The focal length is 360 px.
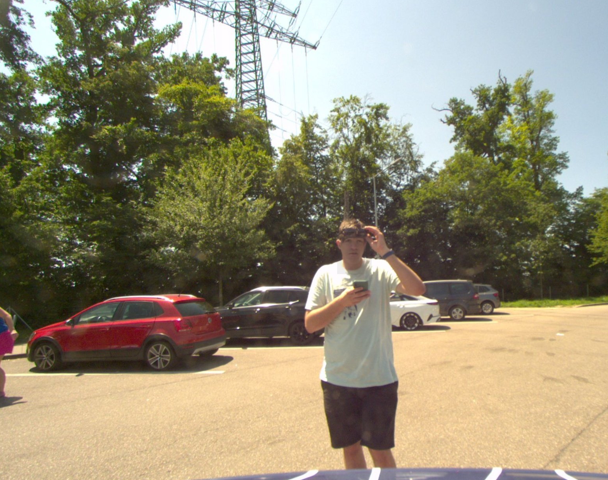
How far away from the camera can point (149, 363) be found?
7.37 metres

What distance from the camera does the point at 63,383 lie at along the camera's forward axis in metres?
7.55

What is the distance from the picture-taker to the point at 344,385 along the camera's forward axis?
1877 mm

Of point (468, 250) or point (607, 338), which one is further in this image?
point (468, 250)

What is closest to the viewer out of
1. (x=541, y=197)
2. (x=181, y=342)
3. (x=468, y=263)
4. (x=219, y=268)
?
(x=181, y=342)

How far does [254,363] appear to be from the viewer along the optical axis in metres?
8.14

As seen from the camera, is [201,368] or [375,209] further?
[375,209]

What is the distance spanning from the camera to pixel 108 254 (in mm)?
22859

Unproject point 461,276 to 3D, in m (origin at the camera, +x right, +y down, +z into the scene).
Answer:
(12.96, 2.82, 27.12)

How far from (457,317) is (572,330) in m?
4.20

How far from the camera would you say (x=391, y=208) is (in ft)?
96.0

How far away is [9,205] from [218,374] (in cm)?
1179

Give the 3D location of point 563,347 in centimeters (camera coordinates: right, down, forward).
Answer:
(631, 255, 734)

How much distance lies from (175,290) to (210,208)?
6706 mm

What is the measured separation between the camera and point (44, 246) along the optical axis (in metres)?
15.1

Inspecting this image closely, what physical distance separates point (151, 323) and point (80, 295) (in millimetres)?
16583

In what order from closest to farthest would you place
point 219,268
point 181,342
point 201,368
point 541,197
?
1. point 181,342
2. point 201,368
3. point 219,268
4. point 541,197

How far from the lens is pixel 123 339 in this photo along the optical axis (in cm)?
754

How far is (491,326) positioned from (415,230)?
17887mm

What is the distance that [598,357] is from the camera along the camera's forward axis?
621cm

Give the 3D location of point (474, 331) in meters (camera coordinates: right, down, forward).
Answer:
(5.75, 3.01, 10.83)

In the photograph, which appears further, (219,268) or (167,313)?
(219,268)

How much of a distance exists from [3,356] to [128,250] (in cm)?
1795
